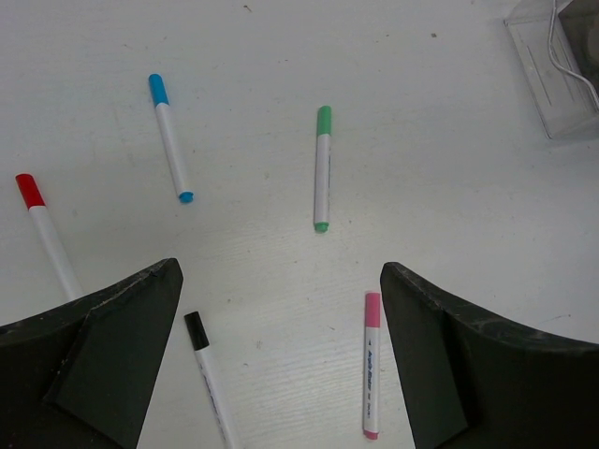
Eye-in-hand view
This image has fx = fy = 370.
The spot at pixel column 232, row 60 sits 0.36 m from the camera.
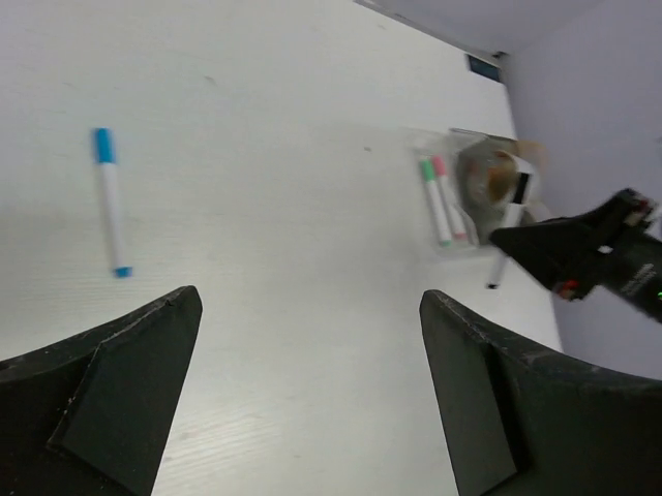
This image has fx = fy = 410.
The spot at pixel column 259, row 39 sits 0.45 m from the camera.
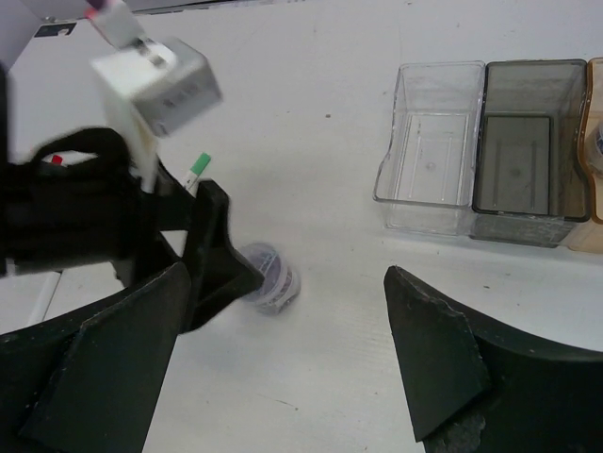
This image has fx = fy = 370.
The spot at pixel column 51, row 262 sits 0.19 m from the camera.
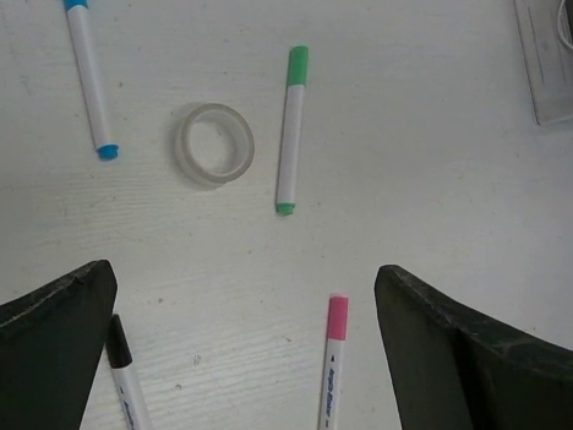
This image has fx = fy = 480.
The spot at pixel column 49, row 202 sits 0.27 m from the camera.
